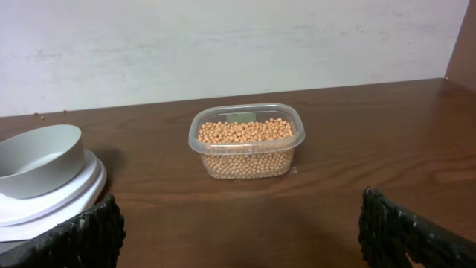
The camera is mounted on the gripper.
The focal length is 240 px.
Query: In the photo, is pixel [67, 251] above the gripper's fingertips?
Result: No.
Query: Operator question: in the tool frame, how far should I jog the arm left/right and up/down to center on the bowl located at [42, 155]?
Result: It's 29.3 centimetres left and 10.9 centimetres down.
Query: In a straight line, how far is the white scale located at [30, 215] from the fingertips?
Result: That's about 31.1 centimetres.
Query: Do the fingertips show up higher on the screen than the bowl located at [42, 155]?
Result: No.
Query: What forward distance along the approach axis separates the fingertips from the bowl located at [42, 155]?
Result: I'd say 23.9 centimetres.
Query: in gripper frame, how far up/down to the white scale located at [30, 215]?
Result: It's 13.4 centimetres down.
